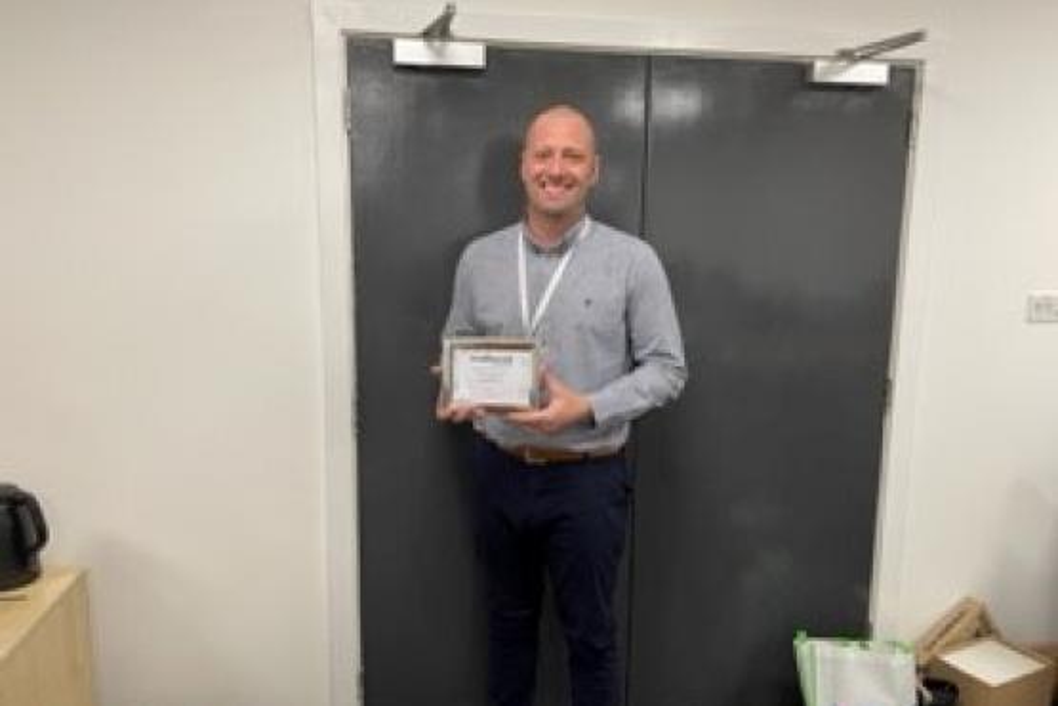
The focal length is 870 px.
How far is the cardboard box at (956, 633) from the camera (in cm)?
250.4
